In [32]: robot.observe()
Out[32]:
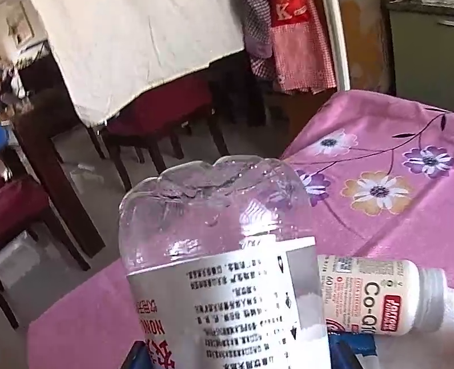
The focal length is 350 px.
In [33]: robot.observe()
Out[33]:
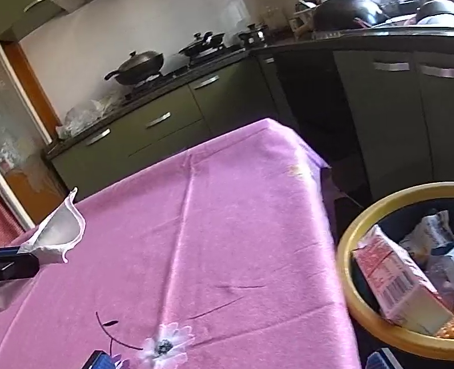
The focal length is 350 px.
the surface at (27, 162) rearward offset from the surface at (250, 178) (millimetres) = 1171
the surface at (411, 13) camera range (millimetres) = 1093
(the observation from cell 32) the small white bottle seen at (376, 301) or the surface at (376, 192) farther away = surface at (376, 192)
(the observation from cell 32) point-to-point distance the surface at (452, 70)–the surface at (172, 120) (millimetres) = 1361
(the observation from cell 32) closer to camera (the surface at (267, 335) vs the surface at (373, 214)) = surface at (267, 335)
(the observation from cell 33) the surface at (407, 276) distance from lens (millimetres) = 238
